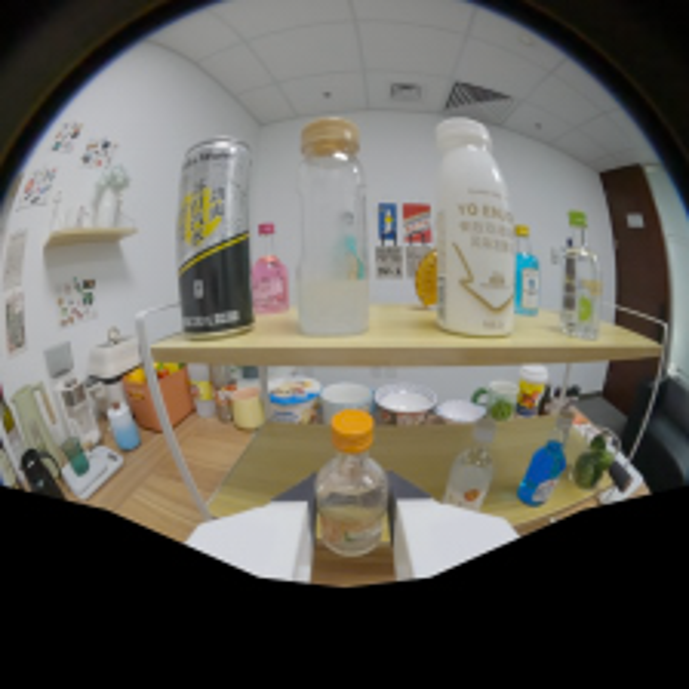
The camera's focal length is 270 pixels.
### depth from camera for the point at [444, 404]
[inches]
Looks like 25.4 inches.

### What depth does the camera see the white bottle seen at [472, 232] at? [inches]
It's about 5.1 inches away.

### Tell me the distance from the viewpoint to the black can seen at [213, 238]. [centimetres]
I'd estimate 14.5 centimetres.

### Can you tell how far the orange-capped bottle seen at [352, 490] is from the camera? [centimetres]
Approximately 9.5 centimetres.

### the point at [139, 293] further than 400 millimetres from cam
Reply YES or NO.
YES.

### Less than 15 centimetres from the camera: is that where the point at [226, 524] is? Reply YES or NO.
YES.

